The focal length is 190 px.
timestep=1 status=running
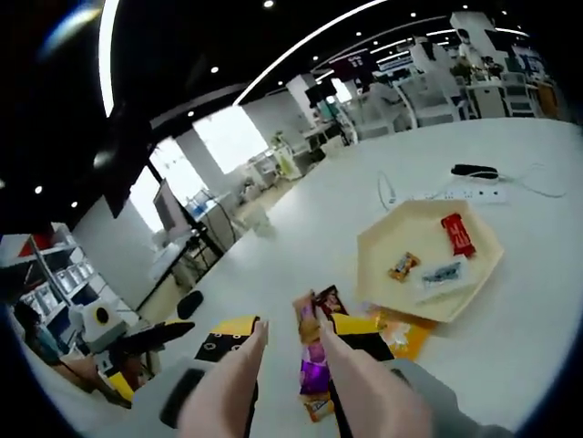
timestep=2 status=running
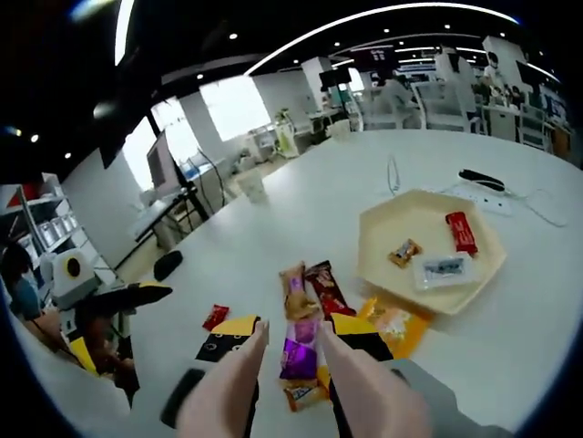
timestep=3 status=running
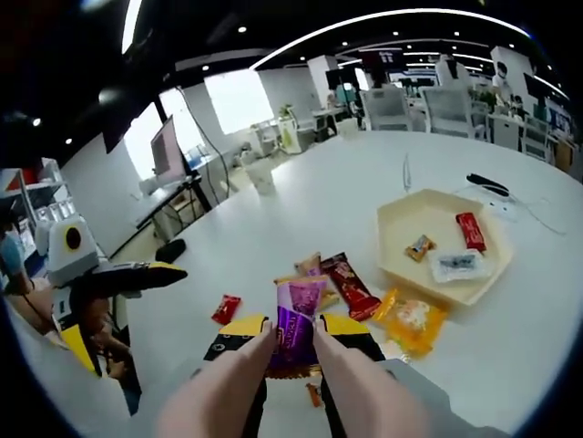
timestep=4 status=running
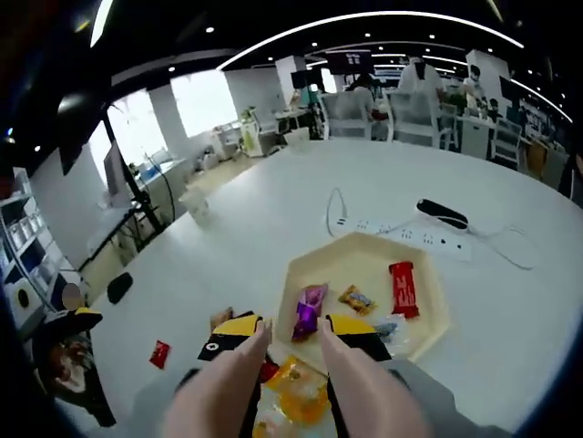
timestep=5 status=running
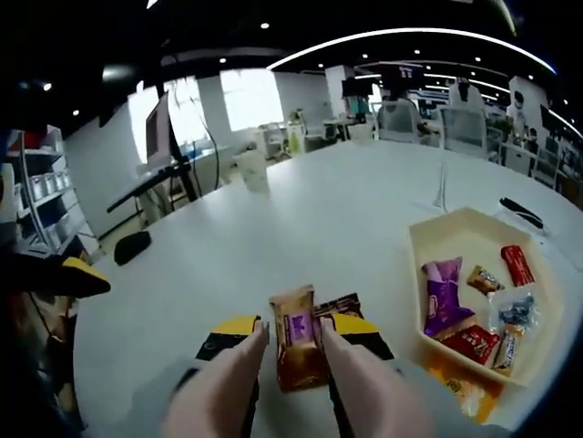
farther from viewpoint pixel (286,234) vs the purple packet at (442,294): pixel (286,234)
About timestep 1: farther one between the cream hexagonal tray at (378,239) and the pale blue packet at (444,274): the cream hexagonal tray
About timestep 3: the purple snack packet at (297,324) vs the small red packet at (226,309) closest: the purple snack packet
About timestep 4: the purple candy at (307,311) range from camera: 8.1 inches
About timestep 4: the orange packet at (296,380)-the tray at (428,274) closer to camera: the orange packet
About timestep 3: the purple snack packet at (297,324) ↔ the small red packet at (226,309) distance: 6.4 inches
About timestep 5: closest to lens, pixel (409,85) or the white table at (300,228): the white table at (300,228)
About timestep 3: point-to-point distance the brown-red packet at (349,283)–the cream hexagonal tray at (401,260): 3.0 inches
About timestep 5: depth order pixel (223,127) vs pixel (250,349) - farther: pixel (223,127)
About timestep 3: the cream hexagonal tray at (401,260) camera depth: 8.5 inches
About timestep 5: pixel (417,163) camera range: 17.2 inches
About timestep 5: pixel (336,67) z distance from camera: 173.5 inches
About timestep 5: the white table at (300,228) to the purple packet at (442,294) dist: 7.5 inches
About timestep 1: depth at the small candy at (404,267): 8.7 inches
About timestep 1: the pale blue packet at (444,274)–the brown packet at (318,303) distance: 6.8 inches
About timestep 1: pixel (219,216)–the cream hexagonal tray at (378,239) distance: 83.3 inches
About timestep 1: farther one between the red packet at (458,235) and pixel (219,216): pixel (219,216)
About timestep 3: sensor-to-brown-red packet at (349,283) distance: 8.2 inches
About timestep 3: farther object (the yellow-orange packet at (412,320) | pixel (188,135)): pixel (188,135)
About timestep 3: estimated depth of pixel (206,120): 151.9 inches
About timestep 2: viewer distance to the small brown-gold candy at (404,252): 8.4 inches
